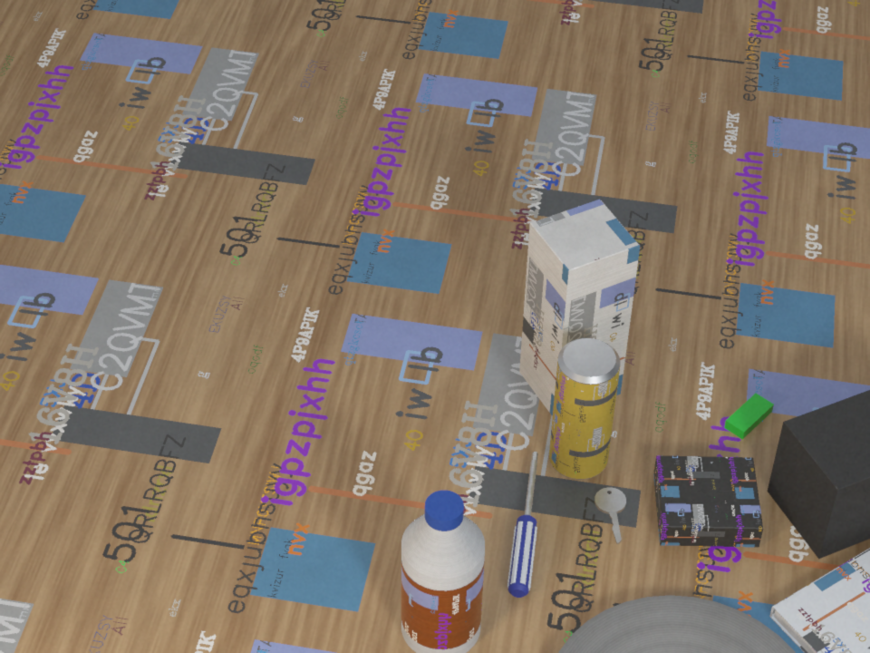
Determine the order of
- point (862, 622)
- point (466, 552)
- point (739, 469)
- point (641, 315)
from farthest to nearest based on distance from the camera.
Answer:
point (641, 315)
point (739, 469)
point (862, 622)
point (466, 552)

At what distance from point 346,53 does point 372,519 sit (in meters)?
0.66

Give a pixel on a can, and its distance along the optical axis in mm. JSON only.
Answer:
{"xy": [584, 408], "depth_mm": 1522}

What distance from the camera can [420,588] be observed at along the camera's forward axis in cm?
139.9

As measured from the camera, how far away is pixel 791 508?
61.20 inches

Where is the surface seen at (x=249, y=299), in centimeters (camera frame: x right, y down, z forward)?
(-18.1, -2.6, 174.7)

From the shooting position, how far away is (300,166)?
188.6 centimetres

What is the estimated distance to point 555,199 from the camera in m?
1.86

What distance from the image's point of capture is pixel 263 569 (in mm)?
1522

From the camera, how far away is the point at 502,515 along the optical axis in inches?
61.64

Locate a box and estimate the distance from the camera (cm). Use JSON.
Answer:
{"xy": [707, 501], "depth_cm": 154.5}

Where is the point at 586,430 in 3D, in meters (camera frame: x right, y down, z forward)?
(0.131, 0.089, 1.542)

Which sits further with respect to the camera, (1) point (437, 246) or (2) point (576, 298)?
(1) point (437, 246)

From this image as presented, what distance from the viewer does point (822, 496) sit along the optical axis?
1.50 metres

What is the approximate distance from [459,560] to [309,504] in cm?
23.2

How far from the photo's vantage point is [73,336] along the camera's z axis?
1.71m

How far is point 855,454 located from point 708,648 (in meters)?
0.20

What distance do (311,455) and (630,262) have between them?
33.5 cm

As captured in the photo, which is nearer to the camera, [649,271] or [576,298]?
[576,298]
